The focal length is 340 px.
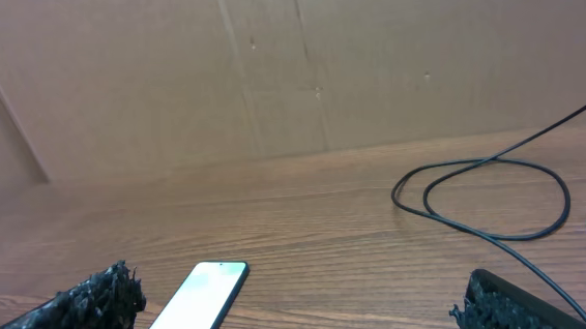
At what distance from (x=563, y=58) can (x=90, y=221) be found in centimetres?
84.5

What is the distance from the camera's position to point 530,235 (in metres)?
0.33

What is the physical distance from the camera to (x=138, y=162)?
82.5 cm

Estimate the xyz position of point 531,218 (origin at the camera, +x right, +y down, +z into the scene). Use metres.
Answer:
(0.256, 0.058, 0.350)

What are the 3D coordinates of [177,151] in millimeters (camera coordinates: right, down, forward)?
(-262, -30, 772)

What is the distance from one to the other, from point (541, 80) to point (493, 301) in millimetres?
557

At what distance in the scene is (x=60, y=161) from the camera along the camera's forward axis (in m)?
0.91

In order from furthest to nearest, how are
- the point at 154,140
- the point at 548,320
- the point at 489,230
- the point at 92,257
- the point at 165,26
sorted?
1. the point at 154,140
2. the point at 165,26
3. the point at 92,257
4. the point at 489,230
5. the point at 548,320

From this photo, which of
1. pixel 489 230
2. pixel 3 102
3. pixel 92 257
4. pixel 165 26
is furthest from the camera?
pixel 3 102

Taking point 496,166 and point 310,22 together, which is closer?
point 496,166

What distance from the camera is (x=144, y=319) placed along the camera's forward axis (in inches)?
14.70

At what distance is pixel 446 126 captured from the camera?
1.868 ft

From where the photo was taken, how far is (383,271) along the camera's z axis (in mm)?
342

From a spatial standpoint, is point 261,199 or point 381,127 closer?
point 261,199

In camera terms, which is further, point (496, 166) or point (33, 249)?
point (33, 249)

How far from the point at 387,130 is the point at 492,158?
0.18 meters

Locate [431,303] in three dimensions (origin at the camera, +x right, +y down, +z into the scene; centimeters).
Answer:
(12.3, 12.4, 29.4)

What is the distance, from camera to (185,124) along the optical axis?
0.73 meters

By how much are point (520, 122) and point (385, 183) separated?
10.10 inches

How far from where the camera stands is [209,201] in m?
0.60

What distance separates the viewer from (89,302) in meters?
0.07

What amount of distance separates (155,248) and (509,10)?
0.62 m

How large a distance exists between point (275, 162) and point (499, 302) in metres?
0.60
